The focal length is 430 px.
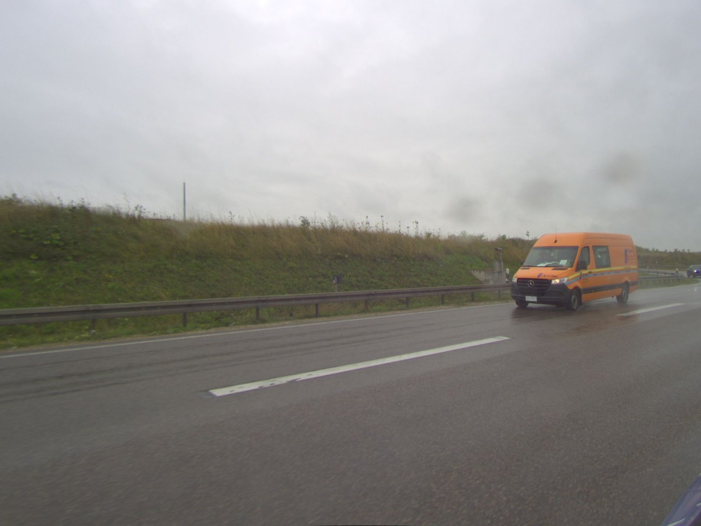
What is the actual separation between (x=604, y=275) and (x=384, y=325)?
30.6ft

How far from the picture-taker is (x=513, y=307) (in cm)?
1412

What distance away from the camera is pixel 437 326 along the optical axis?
1004 cm

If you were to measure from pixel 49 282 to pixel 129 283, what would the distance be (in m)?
1.95

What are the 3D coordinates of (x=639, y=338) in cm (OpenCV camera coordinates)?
(558, 141, 823)

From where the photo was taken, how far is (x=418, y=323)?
418 inches

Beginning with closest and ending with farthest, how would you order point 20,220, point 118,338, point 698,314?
point 118,338 → point 698,314 → point 20,220

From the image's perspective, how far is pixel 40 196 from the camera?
593 inches

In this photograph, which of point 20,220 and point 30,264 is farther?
point 20,220

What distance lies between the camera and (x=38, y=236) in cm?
1335

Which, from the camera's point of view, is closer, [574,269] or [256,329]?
[256,329]

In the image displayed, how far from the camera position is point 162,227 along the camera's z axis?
53.7 ft

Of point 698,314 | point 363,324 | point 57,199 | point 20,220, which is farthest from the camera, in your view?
point 57,199

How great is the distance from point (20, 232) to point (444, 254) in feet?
62.6

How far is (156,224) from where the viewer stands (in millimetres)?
16309

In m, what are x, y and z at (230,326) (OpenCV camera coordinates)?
(-2.90, 1.50, 10.72)

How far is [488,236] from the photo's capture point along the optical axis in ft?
111

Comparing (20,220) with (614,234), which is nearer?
(20,220)

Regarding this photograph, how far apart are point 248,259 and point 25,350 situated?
945 cm

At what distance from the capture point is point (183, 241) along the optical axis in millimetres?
15947

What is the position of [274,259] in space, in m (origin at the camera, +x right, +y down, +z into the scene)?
(-3.02, -0.15, 17.49)

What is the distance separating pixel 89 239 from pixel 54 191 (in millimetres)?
2448

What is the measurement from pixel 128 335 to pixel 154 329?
45.6 inches
